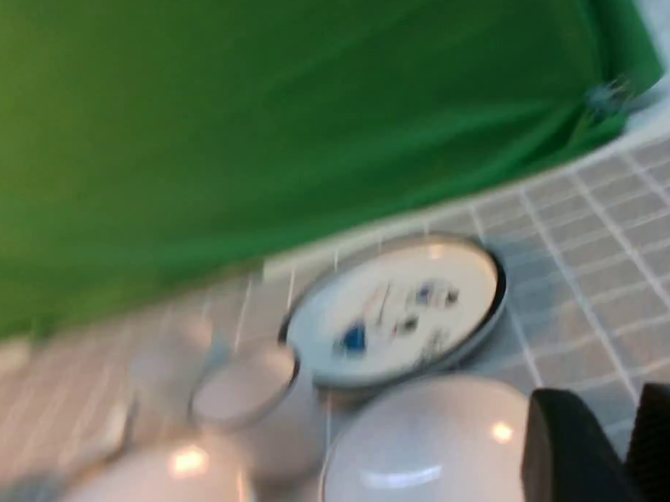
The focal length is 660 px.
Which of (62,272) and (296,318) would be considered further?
(62,272)

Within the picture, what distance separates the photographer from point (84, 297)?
2.408ft

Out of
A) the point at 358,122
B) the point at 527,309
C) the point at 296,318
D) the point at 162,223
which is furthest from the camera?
the point at 162,223

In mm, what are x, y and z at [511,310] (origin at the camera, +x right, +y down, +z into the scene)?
(123, 42, 454)

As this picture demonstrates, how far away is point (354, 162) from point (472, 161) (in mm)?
117

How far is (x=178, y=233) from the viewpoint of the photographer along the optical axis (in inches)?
29.09

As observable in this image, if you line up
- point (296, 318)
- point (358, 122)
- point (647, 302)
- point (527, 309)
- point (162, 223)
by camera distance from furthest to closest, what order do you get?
point (162, 223) → point (358, 122) → point (296, 318) → point (527, 309) → point (647, 302)

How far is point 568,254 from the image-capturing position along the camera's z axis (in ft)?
1.580

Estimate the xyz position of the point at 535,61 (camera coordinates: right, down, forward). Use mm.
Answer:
(181, -172, 594)

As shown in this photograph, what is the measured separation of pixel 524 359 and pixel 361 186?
0.311 metres

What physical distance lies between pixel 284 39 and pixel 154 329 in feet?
0.946

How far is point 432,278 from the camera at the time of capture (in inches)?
20.06

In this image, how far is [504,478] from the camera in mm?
349

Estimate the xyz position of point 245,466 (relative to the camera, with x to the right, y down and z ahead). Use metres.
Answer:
(-0.054, 0.130, 0.397)

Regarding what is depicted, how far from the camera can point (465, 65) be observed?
60.3cm

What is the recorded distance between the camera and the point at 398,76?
2.017 ft

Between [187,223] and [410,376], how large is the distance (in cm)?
38.6

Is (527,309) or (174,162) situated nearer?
(527,309)

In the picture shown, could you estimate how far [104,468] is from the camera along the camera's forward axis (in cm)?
45.4

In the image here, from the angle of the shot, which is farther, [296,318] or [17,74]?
[17,74]

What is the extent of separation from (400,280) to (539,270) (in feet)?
0.354

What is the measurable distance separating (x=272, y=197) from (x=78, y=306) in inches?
9.55

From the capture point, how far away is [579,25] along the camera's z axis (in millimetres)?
573
